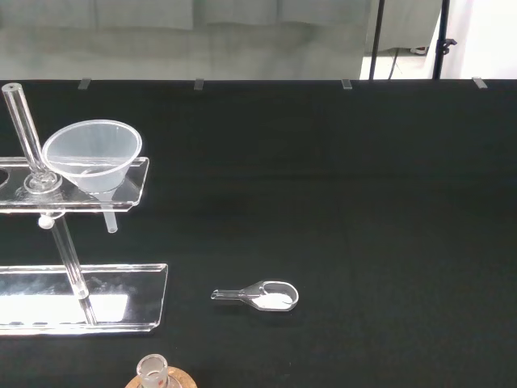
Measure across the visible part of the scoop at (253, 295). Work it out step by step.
Actual size: about 10.7 cm
Edges: (212, 295), (298, 295)
Size in pixels = 298 - 212 = 86 px
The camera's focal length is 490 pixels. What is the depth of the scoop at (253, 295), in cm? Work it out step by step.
Depth = focal length * actual size / size in pixels = 490 * 10.7 / 86 = 61.0 cm
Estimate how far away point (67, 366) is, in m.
0.54
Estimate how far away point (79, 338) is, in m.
0.57
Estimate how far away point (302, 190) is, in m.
0.78
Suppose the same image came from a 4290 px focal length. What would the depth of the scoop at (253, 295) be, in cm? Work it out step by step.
Depth = focal length * actual size / size in pixels = 4290 * 10.7 / 86 = 533.8 cm
